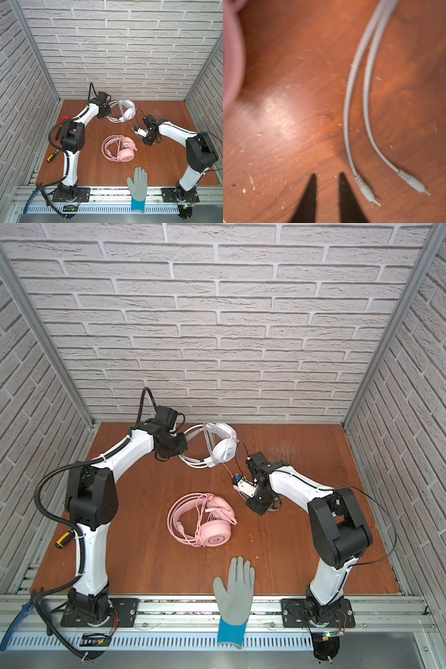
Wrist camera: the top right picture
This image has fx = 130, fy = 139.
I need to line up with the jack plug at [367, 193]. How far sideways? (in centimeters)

4.4 cm right

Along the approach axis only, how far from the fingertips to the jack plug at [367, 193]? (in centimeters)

around 2.0 cm

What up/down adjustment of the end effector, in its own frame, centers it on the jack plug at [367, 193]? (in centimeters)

4.8 cm down

